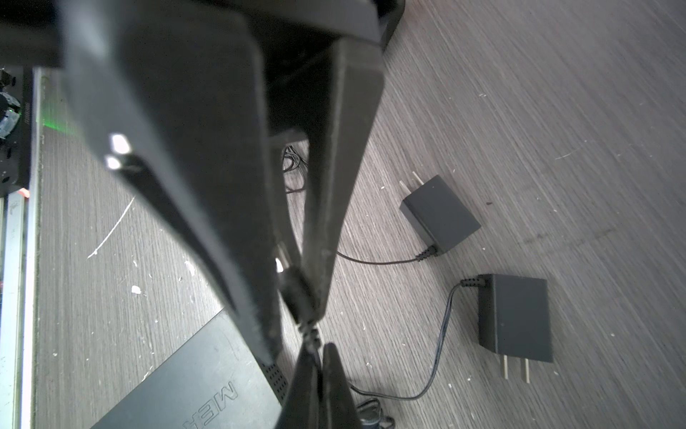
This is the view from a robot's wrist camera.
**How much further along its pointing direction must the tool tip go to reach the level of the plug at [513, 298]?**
6 cm.

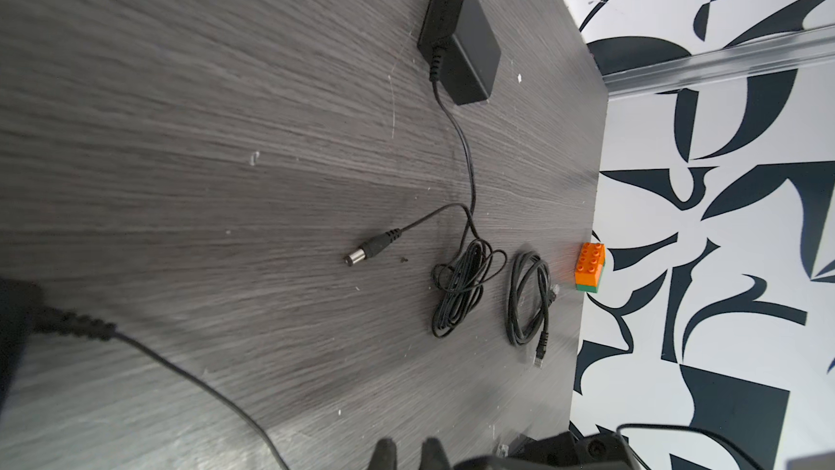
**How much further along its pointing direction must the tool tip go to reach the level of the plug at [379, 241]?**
10 cm.

